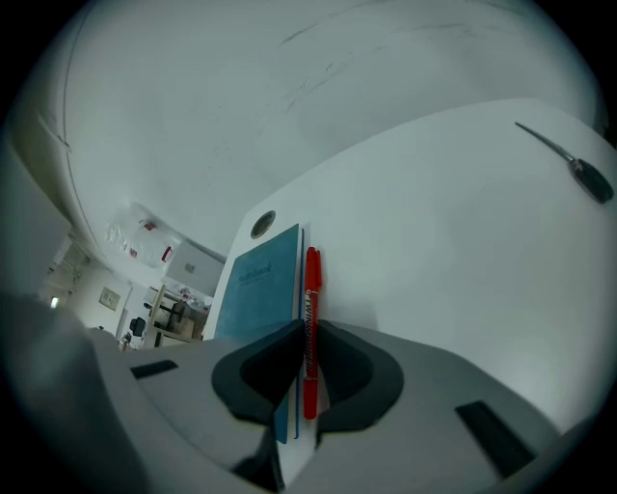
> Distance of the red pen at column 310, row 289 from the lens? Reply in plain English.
The distance from the camera to the red pen at column 310, row 289 comes out to 12.3 centimetres.
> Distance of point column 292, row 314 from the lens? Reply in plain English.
The distance from the camera to point column 292, row 314 comes out to 12.5 centimetres.
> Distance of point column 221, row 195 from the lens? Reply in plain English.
The distance from the camera to point column 221, row 195 comes out to 58.4 centimetres.
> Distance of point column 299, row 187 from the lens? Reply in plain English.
The distance from the camera to point column 299, row 187 comes out to 27.5 centimetres.
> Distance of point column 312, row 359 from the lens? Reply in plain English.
The distance from the camera to point column 312, row 359 comes out to 10.1 centimetres.
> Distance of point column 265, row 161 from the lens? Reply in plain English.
The distance from the camera to point column 265, row 161 comes out to 46.6 centimetres.
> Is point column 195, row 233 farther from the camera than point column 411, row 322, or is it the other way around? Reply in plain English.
Of point column 195, row 233 and point column 411, row 322, the one sitting further away is point column 195, row 233.
